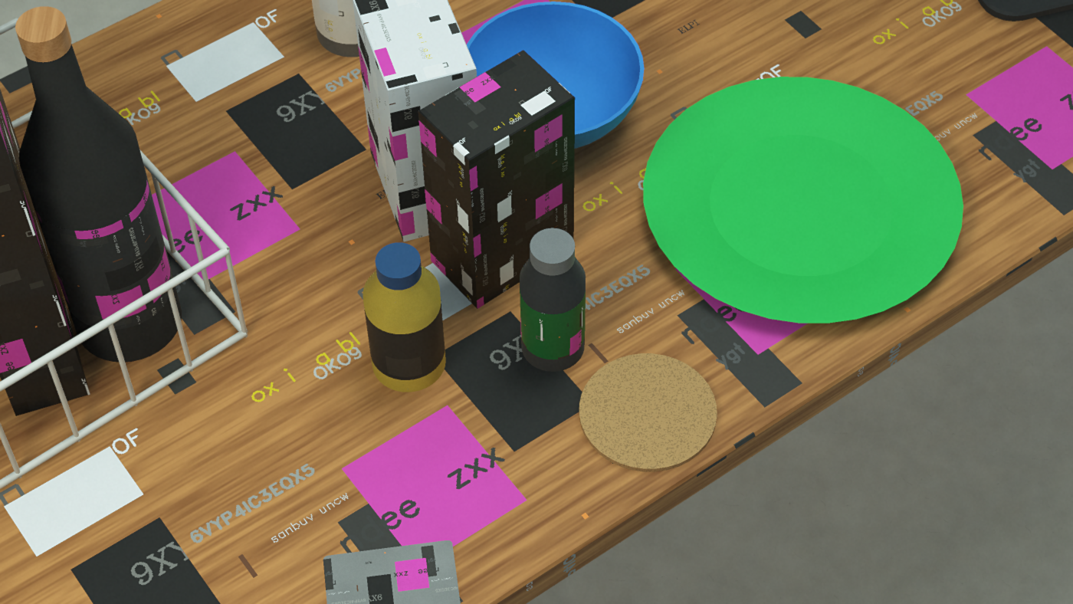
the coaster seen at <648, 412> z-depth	1.4 m.
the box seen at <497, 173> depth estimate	1.3 m.
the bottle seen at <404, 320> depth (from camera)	1.3 m.
